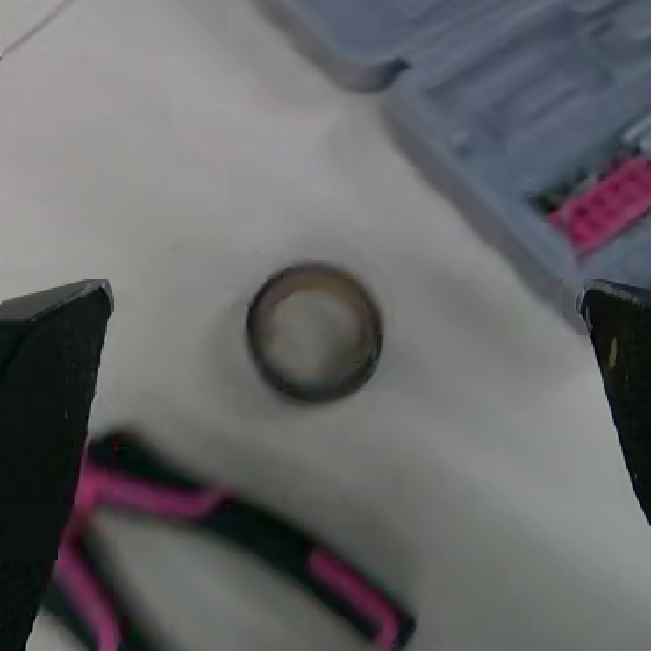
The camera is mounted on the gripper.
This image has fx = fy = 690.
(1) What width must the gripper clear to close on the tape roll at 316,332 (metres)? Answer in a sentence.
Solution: To grasp the tape roll at 316,332, the gripper must open about 0.045 metres.
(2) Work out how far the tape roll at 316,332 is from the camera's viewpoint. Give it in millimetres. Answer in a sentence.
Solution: The camera sees the tape roll at 316,332 at a depth of 220 millimetres.
